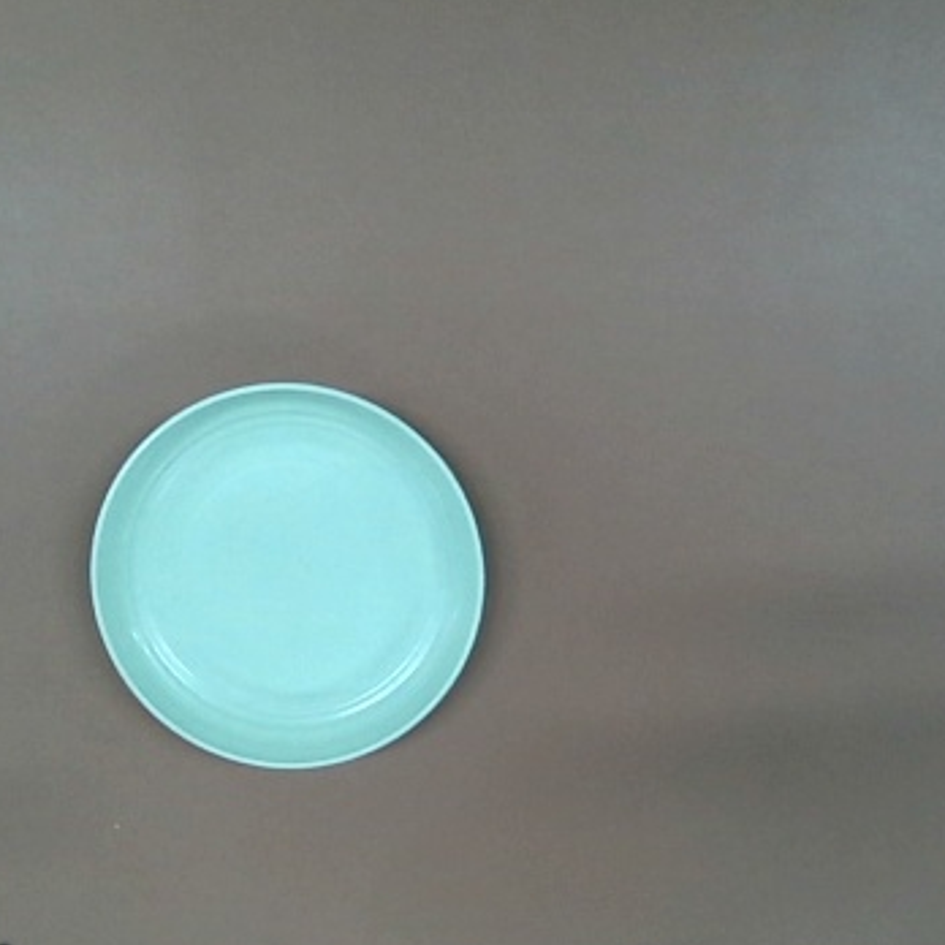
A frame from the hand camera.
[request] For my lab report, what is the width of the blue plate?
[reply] Roughly 19.9 centimeters.
